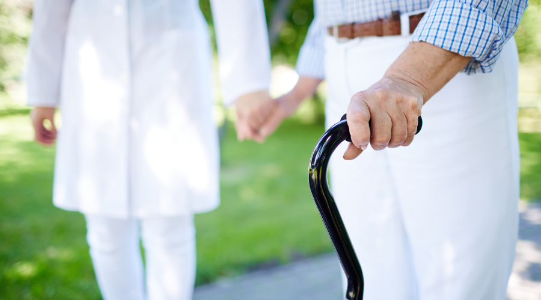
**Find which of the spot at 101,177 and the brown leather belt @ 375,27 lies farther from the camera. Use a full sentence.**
Of the spot at 101,177 and the brown leather belt @ 375,27, the camera is farther from the spot at 101,177.

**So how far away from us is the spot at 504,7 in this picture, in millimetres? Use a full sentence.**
The range from the camera to the spot at 504,7 is 854 millimetres.

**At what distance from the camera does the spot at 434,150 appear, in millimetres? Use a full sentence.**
The spot at 434,150 lies at roughly 933 millimetres from the camera.

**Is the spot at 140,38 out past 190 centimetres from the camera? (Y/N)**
N.

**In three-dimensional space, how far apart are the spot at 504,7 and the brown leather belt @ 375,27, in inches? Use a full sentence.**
The real-world distance between the spot at 504,7 and the brown leather belt @ 375,27 is approximately 9.0 inches.

